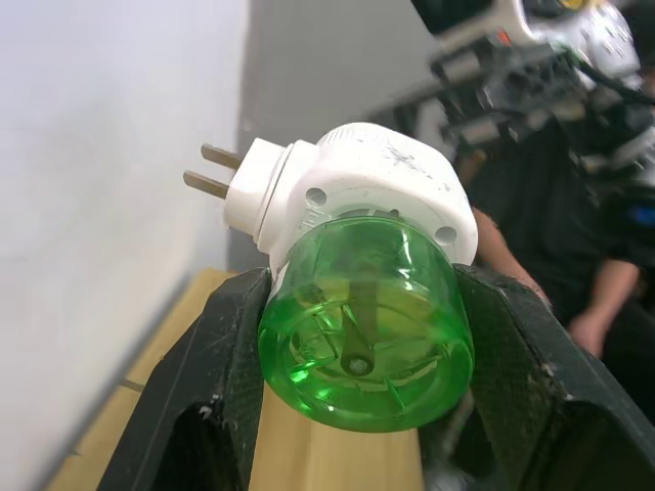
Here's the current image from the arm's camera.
Identify the smaller object in real life: the small white cap at pixel <249, 186> or the translucent green liquid bottle. Answer: the small white cap
Going by the photo, to move the small white cap at pixel <249, 186> to where the translucent green liquid bottle is, would you go right or left? Answer: right
To put the small white cap at pixel <249, 186> at the translucent green liquid bottle, which way in the frame must it move? Answer with up or down. Answer: down
